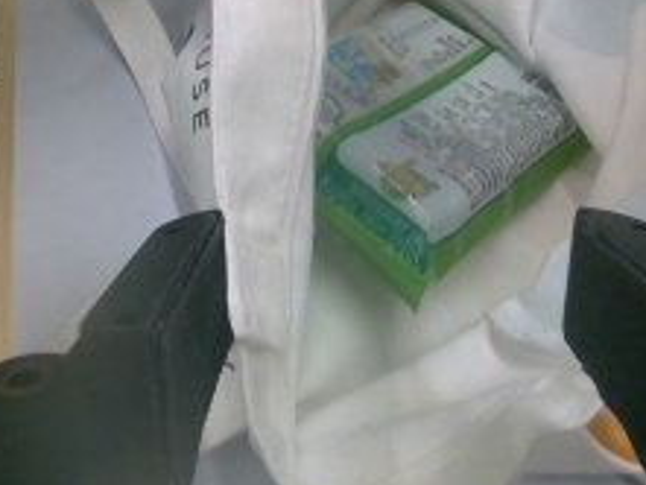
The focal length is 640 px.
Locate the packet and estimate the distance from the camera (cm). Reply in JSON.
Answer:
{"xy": [439, 159], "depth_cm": 20.7}

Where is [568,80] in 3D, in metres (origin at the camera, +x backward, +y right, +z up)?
(-0.226, 0.089, 0.059)

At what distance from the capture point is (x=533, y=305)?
0.174 metres

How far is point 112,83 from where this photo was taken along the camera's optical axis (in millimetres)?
299

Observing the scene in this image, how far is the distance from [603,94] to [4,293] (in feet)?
0.787

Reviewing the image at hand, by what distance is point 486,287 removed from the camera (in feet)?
0.711

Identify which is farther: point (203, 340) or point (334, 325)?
point (334, 325)

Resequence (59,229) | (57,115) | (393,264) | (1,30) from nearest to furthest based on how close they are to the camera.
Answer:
(393,264) < (59,229) < (57,115) < (1,30)

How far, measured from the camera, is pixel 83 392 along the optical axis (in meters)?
0.064

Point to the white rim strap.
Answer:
[270, 159]

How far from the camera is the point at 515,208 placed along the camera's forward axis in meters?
0.230

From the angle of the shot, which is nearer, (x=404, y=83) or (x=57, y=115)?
(x=404, y=83)

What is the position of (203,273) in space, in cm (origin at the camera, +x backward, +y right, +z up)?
(-8.5, -1.6, -0.4)

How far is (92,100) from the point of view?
295 millimetres

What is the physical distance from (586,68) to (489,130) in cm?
4.4

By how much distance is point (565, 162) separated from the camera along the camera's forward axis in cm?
23.7

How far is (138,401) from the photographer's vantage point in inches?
2.63

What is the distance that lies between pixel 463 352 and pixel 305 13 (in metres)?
0.105

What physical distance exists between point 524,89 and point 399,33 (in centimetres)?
5.5
